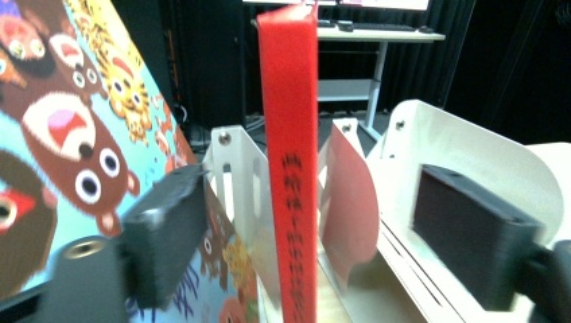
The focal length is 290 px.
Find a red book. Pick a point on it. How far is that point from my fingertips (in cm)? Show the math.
Where the fingertips would meet: at (312, 178), depth ≈ 11.2 cm
Red book: at (288, 23), depth ≈ 5.5 cm
Forward = object depth - fingertip depth = 5.5 - 11.2 = -5.7 cm
Right of the fingertips ≈ -1.0 cm
Down from the fingertips ≈ -3.3 cm
Total distance = √(forward² + right² + down²) = √((-5.7)² + (-1.0)² + (-3.3)²) = 6.7 cm
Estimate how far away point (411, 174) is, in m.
0.27
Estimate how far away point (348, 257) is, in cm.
24.5
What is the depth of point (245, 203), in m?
0.25
